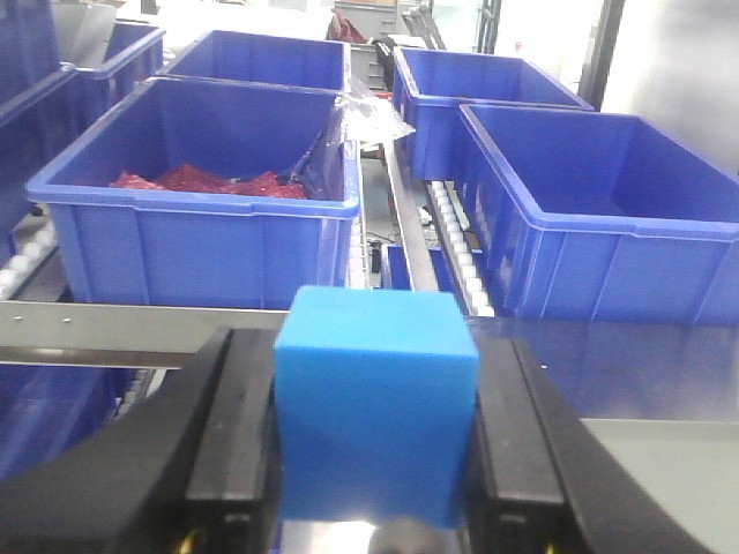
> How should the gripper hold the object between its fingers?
Squeeze it gently by opposite sides.
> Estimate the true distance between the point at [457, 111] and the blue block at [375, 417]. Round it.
It comes to 102 centimetres.
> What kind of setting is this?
It looks like a work area with plastic bins on metal racks and roller tracks.
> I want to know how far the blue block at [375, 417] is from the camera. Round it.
10 centimetres or so.
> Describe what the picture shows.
A dark two-fingered gripper is at a bright blue block, with several blue plastic bins on metal rails behind it, one of them holding something red.
